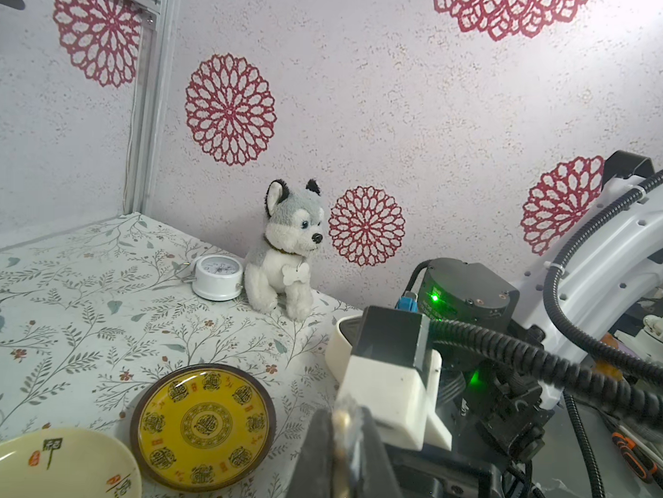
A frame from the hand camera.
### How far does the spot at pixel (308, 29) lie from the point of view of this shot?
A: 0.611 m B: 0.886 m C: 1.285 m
A

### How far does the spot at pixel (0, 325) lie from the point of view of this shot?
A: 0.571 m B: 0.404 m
B

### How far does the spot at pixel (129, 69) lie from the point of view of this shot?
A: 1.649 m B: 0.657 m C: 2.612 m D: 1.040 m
B

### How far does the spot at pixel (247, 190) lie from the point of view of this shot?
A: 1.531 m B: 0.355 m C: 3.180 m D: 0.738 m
D

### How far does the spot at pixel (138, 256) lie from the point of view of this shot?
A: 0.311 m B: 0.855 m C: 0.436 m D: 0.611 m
D

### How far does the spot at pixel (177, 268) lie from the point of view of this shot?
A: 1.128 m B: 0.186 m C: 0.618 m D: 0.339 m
C

